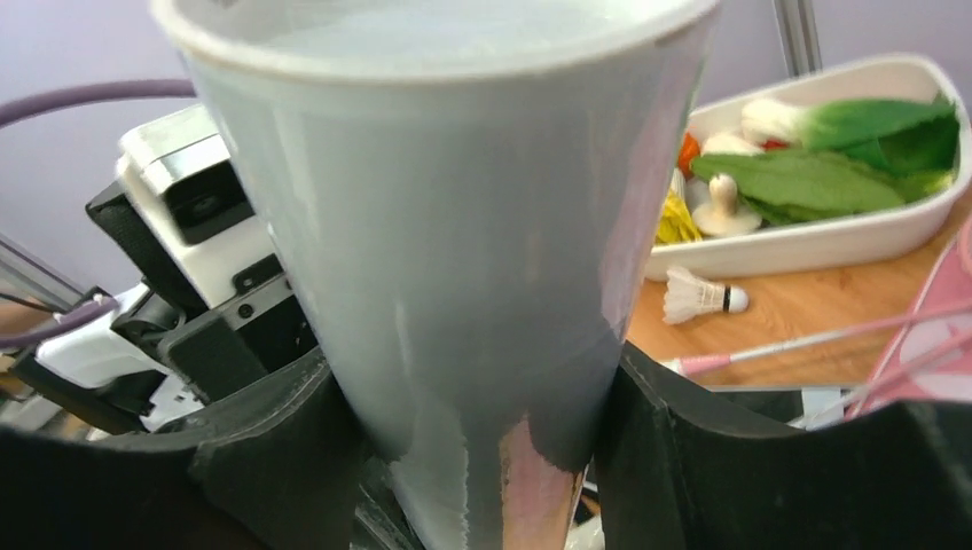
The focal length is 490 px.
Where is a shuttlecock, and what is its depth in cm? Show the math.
Position in the image: (697, 297)
Opposite edges: (665, 295), (746, 295)
Span in pixels = 746 − 665 = 81 px
True span ≈ 8.2 cm
Distance = focal length × true span / span in pixels = 490 × 8.2 / 81 = 49.6 cm
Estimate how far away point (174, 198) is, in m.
0.166
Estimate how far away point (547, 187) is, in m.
0.058
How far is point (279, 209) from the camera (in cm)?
6.6
